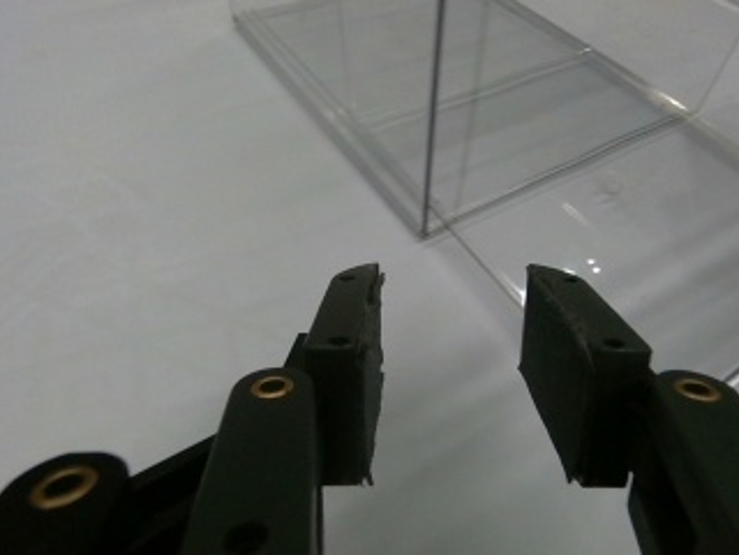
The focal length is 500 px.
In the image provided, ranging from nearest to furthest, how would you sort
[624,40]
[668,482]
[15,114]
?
[668,482] < [15,114] < [624,40]

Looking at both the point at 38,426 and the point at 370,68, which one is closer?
the point at 38,426

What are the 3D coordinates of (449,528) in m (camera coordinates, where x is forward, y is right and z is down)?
(0.127, 0.020, 0.064)

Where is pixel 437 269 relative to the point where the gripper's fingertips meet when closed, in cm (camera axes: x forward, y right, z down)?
(6.4, 0.7, -1.0)

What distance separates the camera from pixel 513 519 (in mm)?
127

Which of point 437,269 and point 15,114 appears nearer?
point 437,269

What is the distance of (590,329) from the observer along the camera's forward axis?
2.95 inches

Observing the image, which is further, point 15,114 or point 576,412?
point 15,114

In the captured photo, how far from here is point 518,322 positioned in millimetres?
163

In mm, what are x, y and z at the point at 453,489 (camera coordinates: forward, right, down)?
(132, 23, 56)

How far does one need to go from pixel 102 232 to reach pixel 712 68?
307 mm

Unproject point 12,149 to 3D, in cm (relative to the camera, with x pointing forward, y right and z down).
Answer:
(22.2, -15.1, -5.4)

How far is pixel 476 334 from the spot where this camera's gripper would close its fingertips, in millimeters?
52

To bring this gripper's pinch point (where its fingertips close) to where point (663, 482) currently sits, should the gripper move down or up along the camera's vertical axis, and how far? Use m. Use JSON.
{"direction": "down", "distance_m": 0.019}

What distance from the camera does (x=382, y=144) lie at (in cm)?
22.0

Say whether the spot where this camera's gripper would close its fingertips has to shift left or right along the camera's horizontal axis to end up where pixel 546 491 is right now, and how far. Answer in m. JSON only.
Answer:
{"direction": "right", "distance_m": 0.030}

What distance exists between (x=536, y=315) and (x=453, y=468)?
63mm

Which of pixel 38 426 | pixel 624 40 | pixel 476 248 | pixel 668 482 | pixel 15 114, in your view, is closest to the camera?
pixel 668 482

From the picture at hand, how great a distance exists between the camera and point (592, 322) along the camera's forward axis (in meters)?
0.077

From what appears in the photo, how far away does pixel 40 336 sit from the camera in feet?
0.543

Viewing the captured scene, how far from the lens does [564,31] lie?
0.924 ft

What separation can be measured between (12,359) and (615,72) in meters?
0.288

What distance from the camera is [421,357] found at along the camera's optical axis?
0.513 ft

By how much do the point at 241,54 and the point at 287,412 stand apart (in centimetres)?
25.1

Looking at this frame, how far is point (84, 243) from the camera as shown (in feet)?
0.619

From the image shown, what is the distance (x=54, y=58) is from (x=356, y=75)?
15.6 cm

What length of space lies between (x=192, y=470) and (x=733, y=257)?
196 mm
